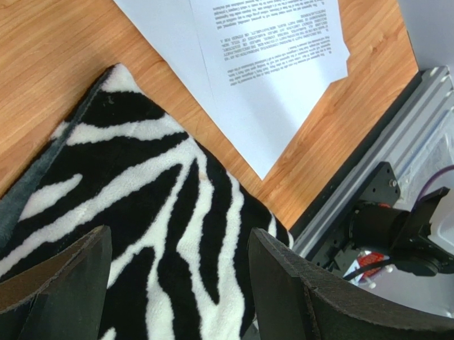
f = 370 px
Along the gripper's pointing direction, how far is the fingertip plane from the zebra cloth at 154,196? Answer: 10.0 centimeters
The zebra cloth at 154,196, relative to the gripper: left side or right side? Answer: left
